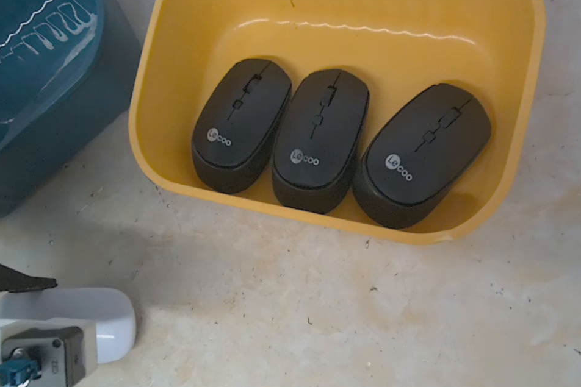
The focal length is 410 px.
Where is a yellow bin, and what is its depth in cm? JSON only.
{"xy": [416, 13], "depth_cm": 28.3}
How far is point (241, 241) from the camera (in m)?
0.32
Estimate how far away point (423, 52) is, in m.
0.29
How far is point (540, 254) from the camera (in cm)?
26.4
